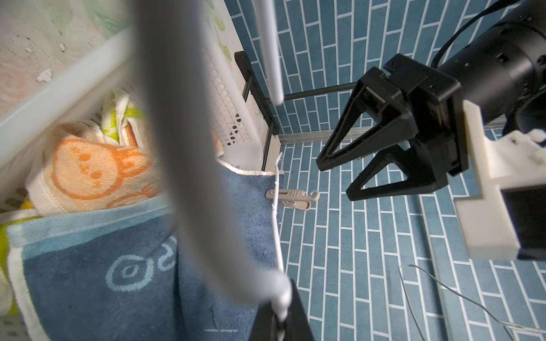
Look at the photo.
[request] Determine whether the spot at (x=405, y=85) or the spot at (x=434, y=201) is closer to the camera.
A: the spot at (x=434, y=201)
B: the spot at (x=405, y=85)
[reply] B
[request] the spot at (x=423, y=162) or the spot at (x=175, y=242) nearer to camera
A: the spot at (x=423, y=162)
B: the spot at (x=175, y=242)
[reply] A
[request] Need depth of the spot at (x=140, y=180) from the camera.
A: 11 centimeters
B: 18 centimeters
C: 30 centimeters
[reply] B
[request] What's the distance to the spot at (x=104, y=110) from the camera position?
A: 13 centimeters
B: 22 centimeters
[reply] B
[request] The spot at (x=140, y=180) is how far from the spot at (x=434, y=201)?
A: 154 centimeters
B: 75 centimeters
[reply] B
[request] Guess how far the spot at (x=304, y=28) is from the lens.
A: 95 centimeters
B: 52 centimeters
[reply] B
